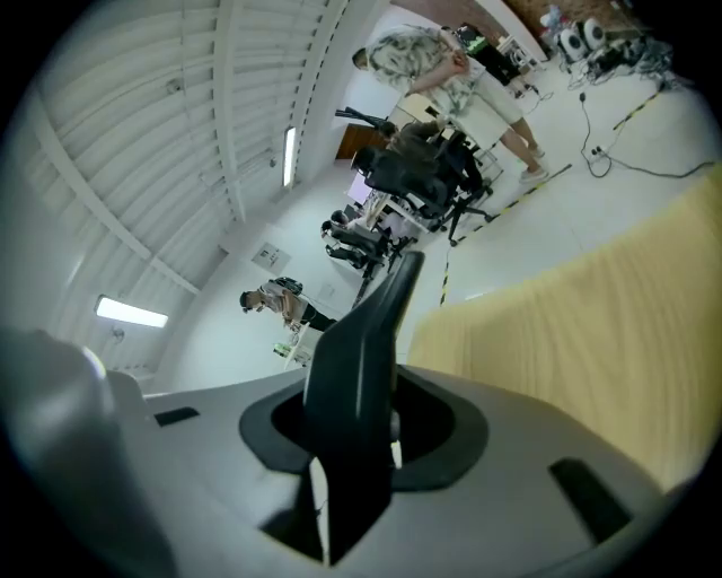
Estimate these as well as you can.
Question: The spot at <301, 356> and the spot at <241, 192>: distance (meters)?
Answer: 3.12

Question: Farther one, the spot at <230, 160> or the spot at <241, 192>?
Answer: spot at <241, 192>

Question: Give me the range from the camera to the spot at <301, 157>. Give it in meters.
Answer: 3.40

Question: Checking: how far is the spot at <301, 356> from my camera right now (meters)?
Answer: 2.70

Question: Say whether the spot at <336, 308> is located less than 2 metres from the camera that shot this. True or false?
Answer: False.

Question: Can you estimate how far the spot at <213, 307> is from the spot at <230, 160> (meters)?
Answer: 2.37

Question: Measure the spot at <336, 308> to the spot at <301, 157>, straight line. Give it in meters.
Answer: 3.64

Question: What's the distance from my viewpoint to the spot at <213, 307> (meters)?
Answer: 2.44

